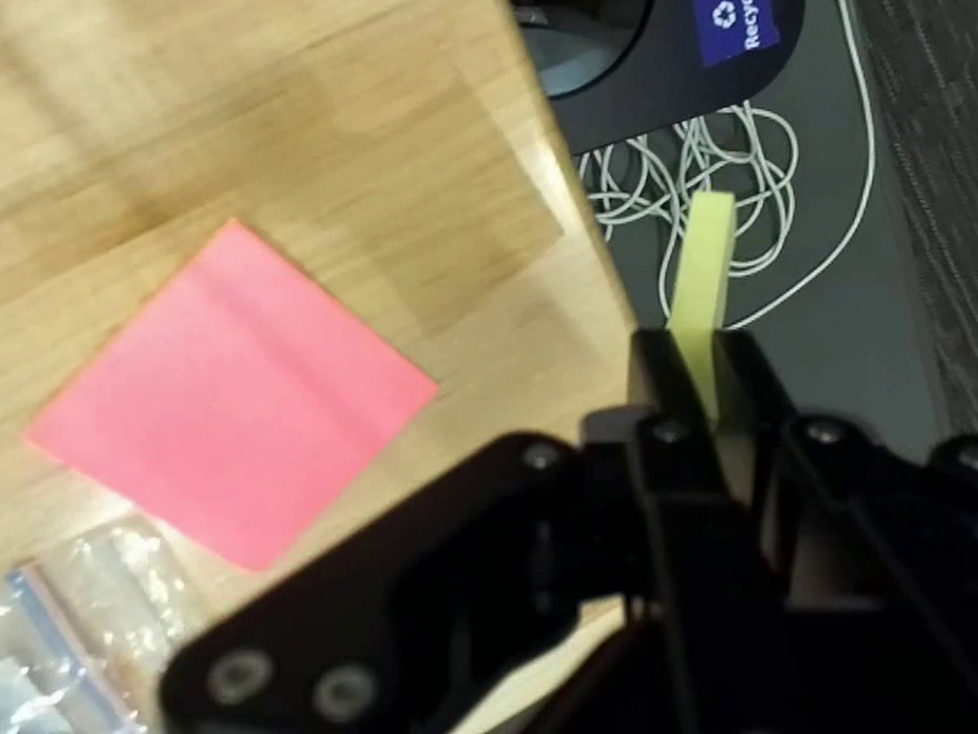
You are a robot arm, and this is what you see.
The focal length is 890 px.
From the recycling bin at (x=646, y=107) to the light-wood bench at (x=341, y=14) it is 56 cm.
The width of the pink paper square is 8 cm.
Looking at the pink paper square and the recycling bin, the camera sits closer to the pink paper square.
